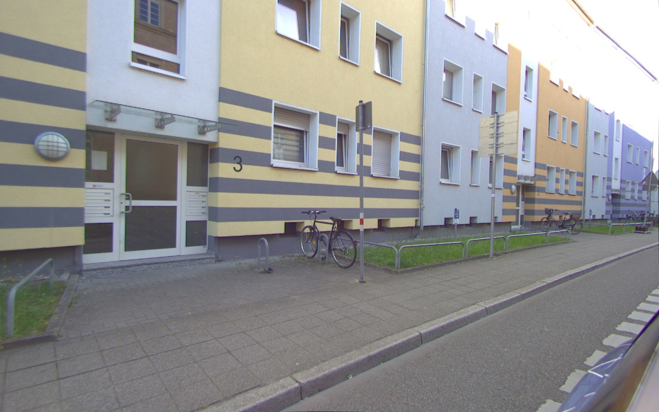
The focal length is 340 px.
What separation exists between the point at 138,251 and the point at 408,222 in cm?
747

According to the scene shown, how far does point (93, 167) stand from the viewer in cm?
556

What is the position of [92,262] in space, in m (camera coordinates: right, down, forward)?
(-3.83, 0.95, 5.61)

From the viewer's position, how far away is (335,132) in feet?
27.7

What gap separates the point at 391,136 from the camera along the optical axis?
1036cm

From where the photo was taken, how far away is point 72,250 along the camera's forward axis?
5187 mm

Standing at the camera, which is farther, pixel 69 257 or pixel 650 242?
pixel 650 242

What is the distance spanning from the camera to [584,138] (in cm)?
2051

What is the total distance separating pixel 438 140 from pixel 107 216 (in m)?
9.64

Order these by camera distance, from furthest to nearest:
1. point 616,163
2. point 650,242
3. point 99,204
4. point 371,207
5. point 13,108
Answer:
point 616,163, point 650,242, point 371,207, point 99,204, point 13,108

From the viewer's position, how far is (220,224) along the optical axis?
21.5 feet

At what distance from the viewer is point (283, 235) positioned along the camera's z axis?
786cm

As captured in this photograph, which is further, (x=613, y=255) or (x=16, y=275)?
(x=613, y=255)

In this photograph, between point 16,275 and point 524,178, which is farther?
point 524,178

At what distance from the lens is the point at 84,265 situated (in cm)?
534

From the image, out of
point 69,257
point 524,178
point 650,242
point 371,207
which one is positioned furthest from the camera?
point 524,178

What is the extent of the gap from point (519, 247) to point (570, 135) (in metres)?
13.2

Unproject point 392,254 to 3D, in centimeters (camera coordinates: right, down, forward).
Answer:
(143, 108, 723)

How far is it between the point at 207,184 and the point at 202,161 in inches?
17.7

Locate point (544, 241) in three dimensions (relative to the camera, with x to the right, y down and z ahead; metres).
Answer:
(7.32, 1.27, 11.37)

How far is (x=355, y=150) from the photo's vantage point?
9.02 m

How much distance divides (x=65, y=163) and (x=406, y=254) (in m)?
6.44

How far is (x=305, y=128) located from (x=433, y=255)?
408 cm
